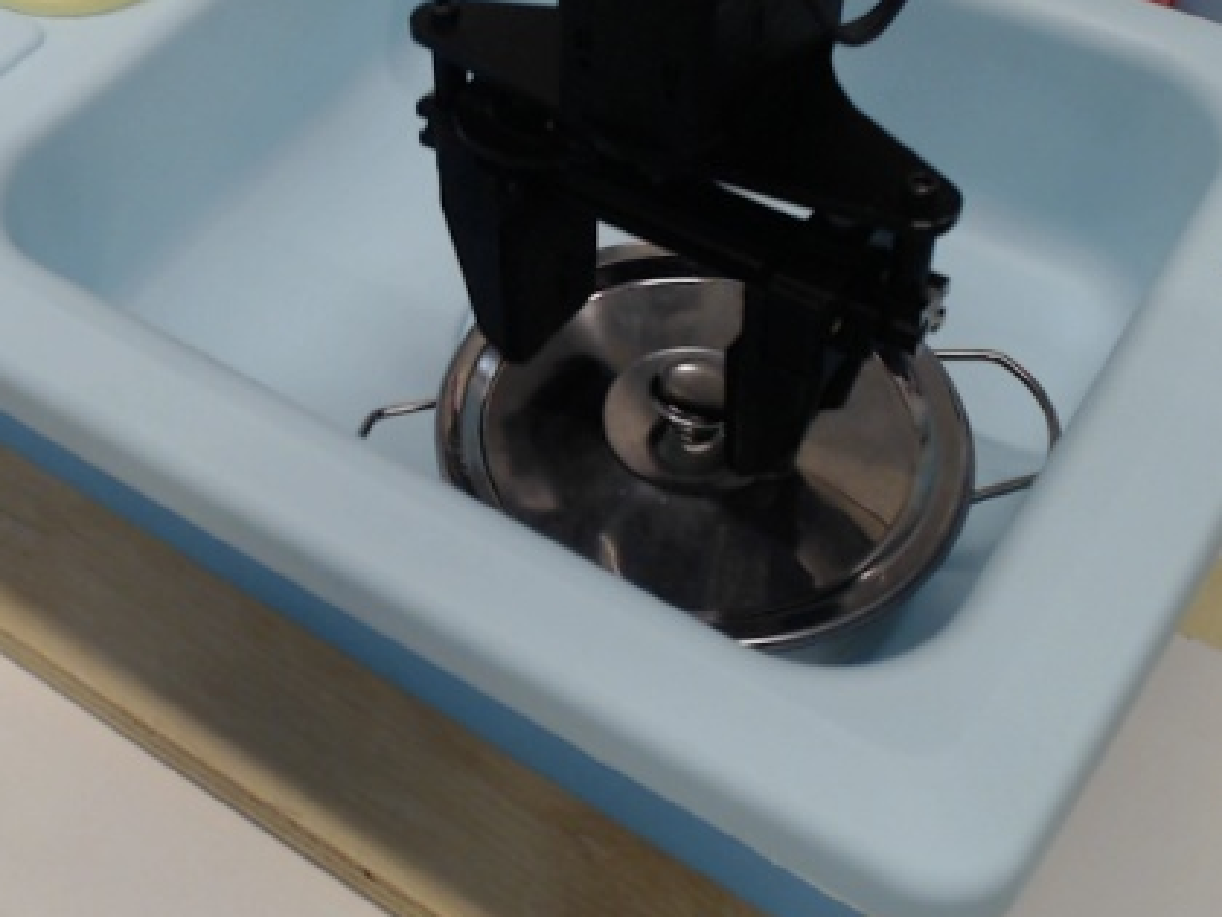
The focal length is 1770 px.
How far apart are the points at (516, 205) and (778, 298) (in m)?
0.056
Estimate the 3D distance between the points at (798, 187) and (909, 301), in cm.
2.6
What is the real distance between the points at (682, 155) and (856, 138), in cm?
2.8
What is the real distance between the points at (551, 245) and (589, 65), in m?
0.060
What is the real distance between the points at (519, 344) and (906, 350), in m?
0.082
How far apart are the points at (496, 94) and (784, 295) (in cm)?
6.6
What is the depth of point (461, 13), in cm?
31.2
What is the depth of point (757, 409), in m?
0.299
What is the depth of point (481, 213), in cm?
31.5
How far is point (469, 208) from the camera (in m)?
0.316
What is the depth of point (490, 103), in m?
0.310
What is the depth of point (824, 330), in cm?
27.9
